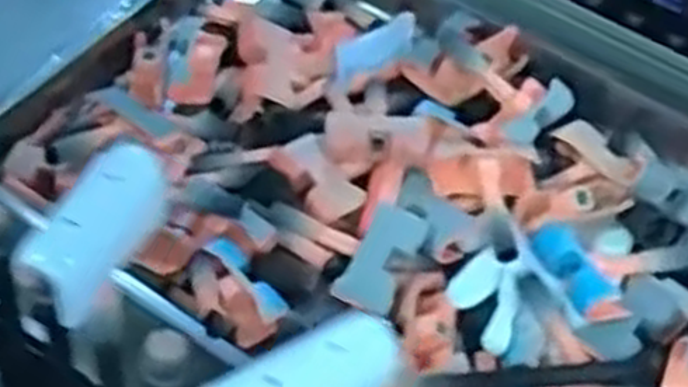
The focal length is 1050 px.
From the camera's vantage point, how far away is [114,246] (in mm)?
440

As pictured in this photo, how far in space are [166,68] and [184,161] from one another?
87 millimetres

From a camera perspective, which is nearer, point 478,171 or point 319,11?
point 478,171

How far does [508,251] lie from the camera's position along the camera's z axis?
714 mm

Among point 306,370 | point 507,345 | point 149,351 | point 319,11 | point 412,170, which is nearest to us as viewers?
point 306,370

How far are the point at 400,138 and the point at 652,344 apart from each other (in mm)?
218

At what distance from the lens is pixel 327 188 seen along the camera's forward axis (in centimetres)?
76.1

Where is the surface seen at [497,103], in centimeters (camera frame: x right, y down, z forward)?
(11.6, -6.9, 83.0)

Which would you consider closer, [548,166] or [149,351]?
[149,351]

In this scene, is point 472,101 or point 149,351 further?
point 472,101

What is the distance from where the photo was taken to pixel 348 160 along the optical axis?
76.8 centimetres

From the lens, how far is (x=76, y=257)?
16.82 inches

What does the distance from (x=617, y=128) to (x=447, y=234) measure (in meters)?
0.206

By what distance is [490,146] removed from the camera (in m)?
0.792

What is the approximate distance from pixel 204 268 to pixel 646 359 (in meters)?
0.297

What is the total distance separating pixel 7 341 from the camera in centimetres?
60.3

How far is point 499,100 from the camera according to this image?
820 millimetres

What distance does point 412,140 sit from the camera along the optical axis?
2.477 feet

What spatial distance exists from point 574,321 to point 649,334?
0.161 feet

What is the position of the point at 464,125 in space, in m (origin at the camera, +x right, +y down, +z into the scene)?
(0.091, -0.052, 0.833)

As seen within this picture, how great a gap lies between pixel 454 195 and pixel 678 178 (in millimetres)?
155

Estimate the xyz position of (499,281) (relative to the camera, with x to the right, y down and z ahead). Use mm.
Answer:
(104, 60, 728)

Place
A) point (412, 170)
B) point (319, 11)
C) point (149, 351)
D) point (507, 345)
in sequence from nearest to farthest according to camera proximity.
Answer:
point (149, 351) → point (507, 345) → point (412, 170) → point (319, 11)
